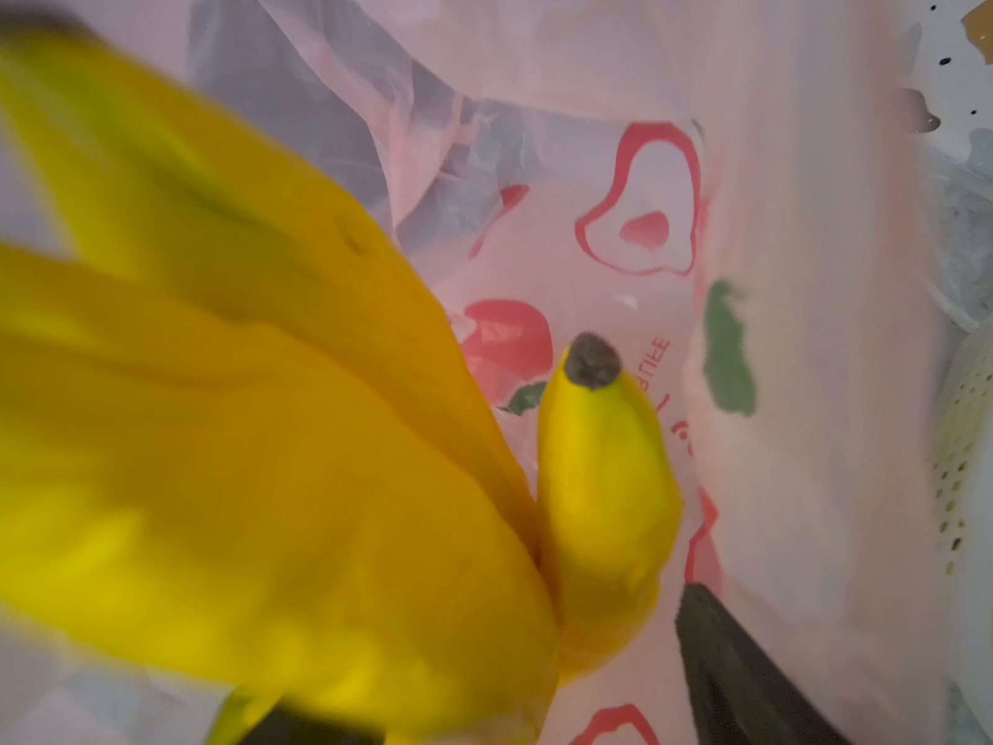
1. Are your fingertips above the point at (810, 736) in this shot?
Yes.
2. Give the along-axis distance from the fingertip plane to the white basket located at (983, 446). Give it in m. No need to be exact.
0.08 m.
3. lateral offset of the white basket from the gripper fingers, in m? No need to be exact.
Right 0.17 m.
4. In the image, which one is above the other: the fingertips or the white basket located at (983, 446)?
The white basket located at (983, 446).
